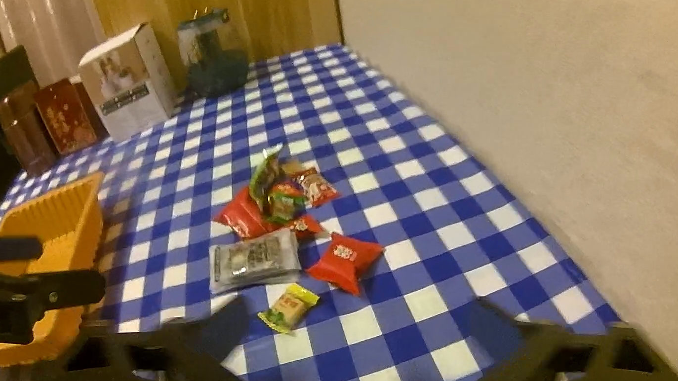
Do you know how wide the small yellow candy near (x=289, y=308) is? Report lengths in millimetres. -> Around 26 millimetres, I'd say.
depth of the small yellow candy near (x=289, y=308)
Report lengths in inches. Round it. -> 11 inches, roughly.
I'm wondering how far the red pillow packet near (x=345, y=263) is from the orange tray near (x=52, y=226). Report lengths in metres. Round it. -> Roughly 0.46 metres.
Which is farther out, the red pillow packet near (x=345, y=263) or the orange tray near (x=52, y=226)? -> The orange tray is more distant.
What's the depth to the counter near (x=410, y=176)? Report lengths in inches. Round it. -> Maybe 16 inches.
